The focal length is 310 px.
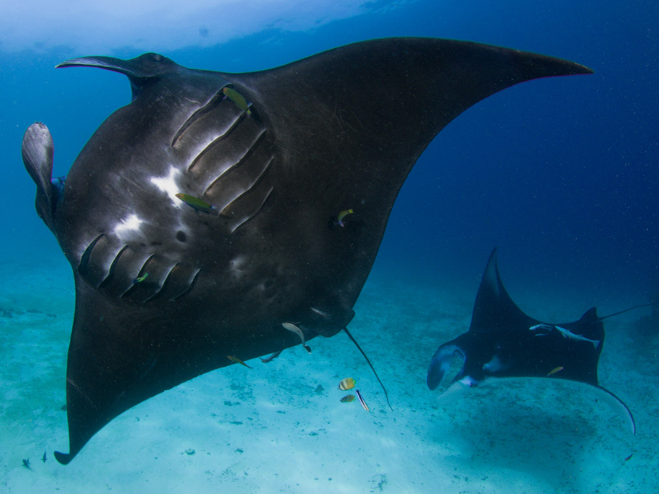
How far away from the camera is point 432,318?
40.5 ft

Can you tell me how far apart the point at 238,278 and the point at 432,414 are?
616 cm

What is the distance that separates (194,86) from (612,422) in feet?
29.1

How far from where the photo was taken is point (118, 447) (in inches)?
182

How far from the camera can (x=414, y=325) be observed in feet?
37.1

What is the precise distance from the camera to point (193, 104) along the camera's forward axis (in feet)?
4.59

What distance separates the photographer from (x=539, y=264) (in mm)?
37153

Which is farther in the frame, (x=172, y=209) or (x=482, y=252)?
(x=482, y=252)

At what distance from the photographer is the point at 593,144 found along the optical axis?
6635cm

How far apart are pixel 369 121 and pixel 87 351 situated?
2.06 m

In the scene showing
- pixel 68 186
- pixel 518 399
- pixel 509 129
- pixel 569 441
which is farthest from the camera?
pixel 509 129

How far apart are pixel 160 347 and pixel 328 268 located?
110 centimetres

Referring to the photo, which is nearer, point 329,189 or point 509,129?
point 329,189

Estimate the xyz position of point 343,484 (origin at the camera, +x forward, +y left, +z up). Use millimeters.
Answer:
(4533, -182, -3435)

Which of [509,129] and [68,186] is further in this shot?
[509,129]

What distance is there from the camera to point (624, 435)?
608cm

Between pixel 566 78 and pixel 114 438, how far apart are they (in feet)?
221

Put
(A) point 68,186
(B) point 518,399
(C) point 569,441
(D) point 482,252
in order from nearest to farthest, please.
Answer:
(A) point 68,186 → (C) point 569,441 → (B) point 518,399 → (D) point 482,252

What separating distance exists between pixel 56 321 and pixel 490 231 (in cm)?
6907

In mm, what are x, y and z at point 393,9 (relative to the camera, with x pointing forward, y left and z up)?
(30954, -6131, 23270)

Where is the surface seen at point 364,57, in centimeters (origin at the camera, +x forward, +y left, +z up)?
(165, -18, 99)

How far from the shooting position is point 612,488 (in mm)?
5029

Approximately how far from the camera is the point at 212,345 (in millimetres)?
1883
